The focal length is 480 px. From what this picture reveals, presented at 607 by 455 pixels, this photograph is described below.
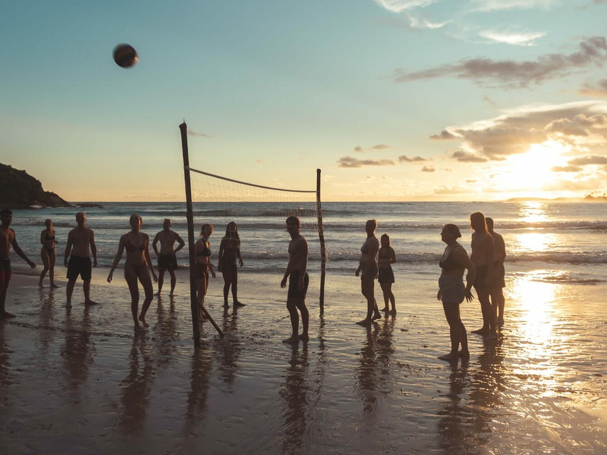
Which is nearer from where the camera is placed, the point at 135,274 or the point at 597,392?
the point at 597,392

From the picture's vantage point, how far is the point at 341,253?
21588 millimetres

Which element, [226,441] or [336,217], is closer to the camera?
[226,441]

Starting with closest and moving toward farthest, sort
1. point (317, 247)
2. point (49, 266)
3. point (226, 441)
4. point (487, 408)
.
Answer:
point (226, 441) < point (487, 408) < point (49, 266) < point (317, 247)

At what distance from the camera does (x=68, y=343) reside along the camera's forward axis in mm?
6802

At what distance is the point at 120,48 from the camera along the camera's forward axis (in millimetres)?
8250

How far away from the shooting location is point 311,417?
4.39 meters

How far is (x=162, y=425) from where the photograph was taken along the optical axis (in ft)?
13.6

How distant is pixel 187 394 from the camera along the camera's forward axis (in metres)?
4.90

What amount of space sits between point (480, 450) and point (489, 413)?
83 cm

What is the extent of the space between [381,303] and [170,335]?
4745 millimetres

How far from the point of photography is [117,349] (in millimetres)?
6578

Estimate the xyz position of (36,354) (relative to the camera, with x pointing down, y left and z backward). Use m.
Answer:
(1.66, 3.49, -6.22)

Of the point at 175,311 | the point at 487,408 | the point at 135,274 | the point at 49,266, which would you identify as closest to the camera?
the point at 487,408

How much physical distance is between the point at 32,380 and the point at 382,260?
20.5ft

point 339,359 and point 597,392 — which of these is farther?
point 339,359

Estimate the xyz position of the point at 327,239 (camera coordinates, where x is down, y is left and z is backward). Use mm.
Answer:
(744, -1442, -29694)

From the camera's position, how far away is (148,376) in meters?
5.43

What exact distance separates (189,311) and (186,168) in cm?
400

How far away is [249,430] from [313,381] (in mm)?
1418

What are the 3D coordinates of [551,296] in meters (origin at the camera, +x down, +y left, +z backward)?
(1.66, -5.95, -11.78)

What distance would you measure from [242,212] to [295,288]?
4796 cm

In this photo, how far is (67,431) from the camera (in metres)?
3.97
